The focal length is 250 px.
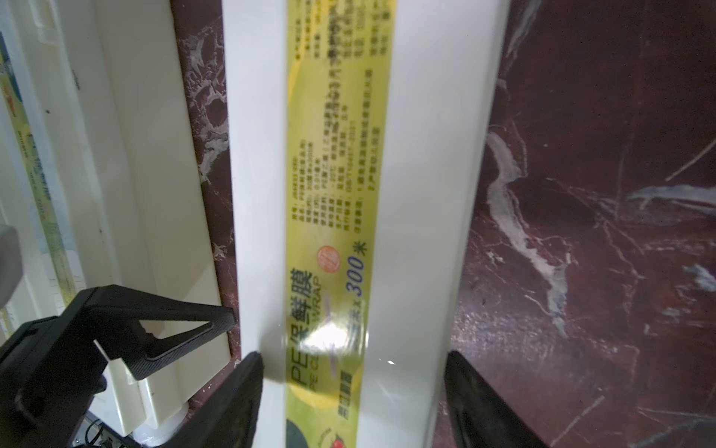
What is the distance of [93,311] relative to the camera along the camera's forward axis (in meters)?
0.148

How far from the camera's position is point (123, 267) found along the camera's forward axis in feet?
0.604

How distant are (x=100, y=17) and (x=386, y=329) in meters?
0.256

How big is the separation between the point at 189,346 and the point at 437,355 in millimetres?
184

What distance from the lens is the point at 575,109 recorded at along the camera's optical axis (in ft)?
0.389

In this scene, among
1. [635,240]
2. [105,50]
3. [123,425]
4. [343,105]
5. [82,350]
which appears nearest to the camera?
[343,105]

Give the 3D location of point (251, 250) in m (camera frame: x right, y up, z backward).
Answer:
(-0.035, -0.010, -0.088)

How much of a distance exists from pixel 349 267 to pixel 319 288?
0.013 metres

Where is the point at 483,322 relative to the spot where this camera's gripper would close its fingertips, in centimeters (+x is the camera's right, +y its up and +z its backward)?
(8.1, -0.8, -6.0)

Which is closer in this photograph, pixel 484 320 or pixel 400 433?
pixel 400 433

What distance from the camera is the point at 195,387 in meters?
0.237

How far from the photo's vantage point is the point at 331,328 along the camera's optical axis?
0.257 feet

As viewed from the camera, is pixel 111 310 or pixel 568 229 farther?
pixel 111 310

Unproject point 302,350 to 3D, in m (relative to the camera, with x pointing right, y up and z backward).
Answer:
(-0.016, -0.040, -0.084)

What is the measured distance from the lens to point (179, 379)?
221 millimetres

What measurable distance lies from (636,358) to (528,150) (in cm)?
11.2

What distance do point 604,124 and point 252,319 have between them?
172mm

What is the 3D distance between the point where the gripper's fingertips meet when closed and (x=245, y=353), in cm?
4.2

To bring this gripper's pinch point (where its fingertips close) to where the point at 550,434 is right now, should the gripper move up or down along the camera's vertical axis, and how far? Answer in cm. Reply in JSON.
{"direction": "down", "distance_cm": 6.9}

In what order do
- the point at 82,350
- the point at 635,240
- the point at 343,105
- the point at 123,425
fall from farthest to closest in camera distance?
the point at 123,425 → the point at 82,350 → the point at 635,240 → the point at 343,105

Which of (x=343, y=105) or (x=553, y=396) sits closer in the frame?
(x=343, y=105)

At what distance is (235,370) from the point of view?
82 mm

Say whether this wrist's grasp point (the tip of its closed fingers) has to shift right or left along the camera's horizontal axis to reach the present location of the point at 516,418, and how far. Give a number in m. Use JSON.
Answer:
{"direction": "right", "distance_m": 0.041}

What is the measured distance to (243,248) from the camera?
0.292 ft

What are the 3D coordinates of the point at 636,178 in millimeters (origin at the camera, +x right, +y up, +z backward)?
(130, 18, -114)

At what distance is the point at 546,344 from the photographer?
14.3 centimetres

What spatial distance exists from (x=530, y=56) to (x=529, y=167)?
0.163 ft
